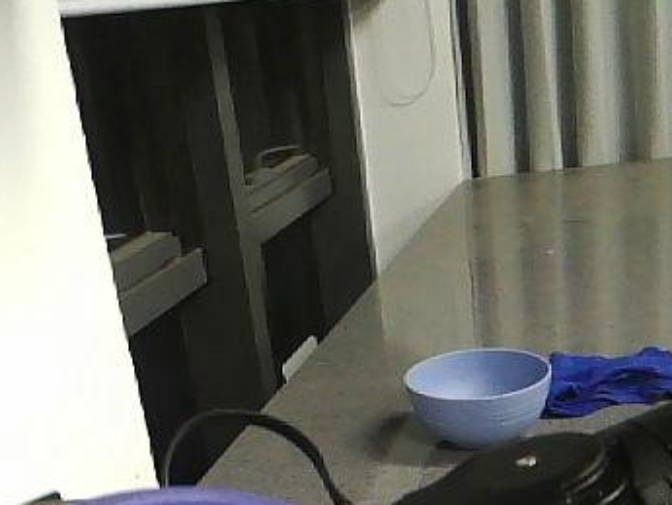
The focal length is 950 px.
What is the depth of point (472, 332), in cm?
131.1
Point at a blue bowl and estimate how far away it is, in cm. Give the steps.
Pixel: (505, 385)
Edge pixels: (410, 397), (546, 397)
Size in pixels = 546 - 410 = 136 px
Real size ~ 12.8 cm
Distance = focal length * real size / size in pixels = 950 * 12.8 / 136 = 89.4 cm
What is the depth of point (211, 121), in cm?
161.4
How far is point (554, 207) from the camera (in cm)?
192.9
